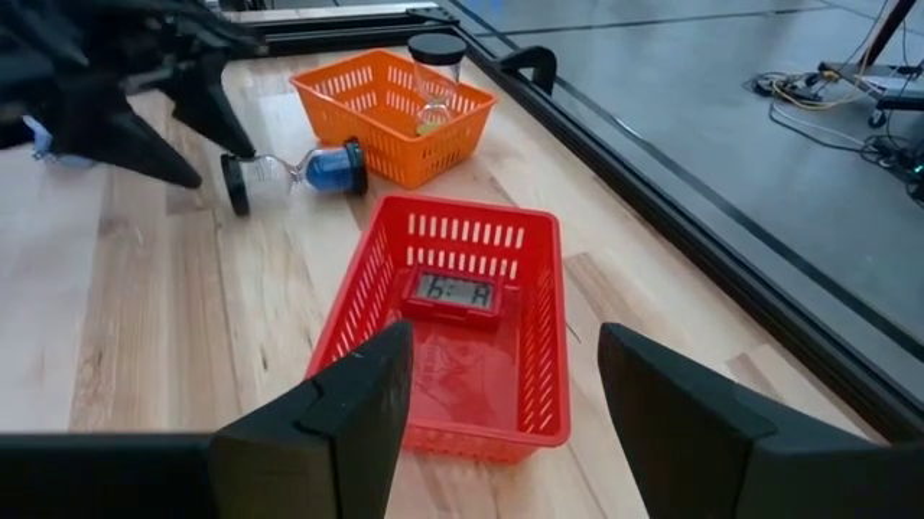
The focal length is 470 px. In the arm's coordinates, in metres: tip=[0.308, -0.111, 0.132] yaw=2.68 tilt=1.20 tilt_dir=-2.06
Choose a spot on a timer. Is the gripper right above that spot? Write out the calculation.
Timer: at (451, 296)
Spot straight below the gripper: below the picture
Gap right in the picture ≈ -0.010 m
Gap up in the picture ≈ 0.136 m
Picture right, in the arm's axes = (cos(yaw), sin(yaw)) = (cos(2.68), sin(2.68)) = (-0.895, 0.445)
Picture up, in the arm's axes = (-sin(yaw), cos(yaw)) = (-0.445, -0.895)
Move = gap right * picture right + gap up * picture up = -0.010 * (-0.895, 0.445) + 0.136 * (-0.445, -0.895) = (-0.052, -0.126) m
Goal = tip + move = (0.308, -0.111) + (-0.052, -0.126) = (0.256, -0.237) m
Distance to move = sqrt((-0.052)^2 + (-0.126)^2) = 0.136 m
Lined up (within 0.02 m)? 0.136 >= 0.02, so no
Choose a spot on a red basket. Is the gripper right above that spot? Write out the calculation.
Red basket: at (488, 394)
Spot straight below the gripper: below the picture
Gap right in the picture ≈ 0.014 m
Gap up in the picture ≈ 0.076 m
Picture right, in the arm's axes = (cos(yaw), sin(yaw)) = (cos(2.68), sin(2.68)) = (-0.895, 0.445)
Picture up, in the arm's axes = (-sin(yaw), cos(yaw)) = (-0.445, -0.895)
Move = gap right * picture right + gap up * picture up = 0.014 * (-0.895, 0.445) + 0.076 * (-0.445, -0.895) = (-0.046, -0.062) m
Goal = tip + move = (0.308, -0.111) + (-0.046, -0.062) = (0.262, -0.173) m
Distance to move = sqrt((-0.046)^2 + (-0.062)^2) = 0.077 m
Lined up (within 0.02 m)? 0.077 >= 0.02, so no
